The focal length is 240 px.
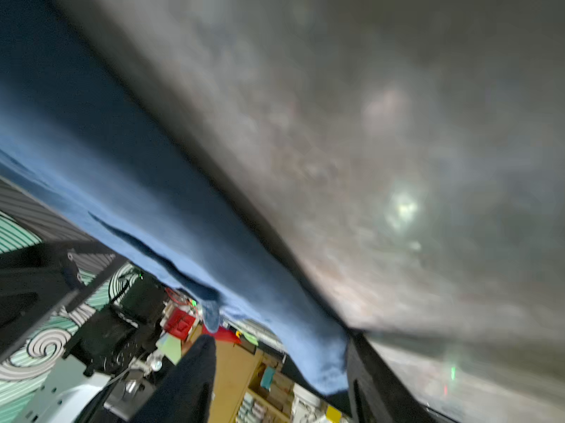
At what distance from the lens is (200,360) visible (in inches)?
3.14

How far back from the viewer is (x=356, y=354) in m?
0.084

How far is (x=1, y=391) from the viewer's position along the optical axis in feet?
1.635

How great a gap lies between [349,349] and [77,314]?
760 mm

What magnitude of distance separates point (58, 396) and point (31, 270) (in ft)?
1.024

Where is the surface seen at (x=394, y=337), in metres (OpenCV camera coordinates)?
(0.036, 0.038, 0.078)

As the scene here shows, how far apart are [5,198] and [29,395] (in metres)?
0.430

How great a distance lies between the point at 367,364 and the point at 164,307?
44.8 cm

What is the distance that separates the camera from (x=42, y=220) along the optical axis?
50.2cm

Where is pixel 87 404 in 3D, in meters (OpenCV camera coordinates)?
(-0.290, 0.267, 0.346)

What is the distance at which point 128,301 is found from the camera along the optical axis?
1.353ft

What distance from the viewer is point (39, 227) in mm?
500

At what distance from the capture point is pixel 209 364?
9.0cm

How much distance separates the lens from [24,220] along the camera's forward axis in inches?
18.98

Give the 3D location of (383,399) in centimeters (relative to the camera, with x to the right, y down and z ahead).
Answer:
(2.7, 4.7, 6.5)

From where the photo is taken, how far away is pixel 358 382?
88 mm
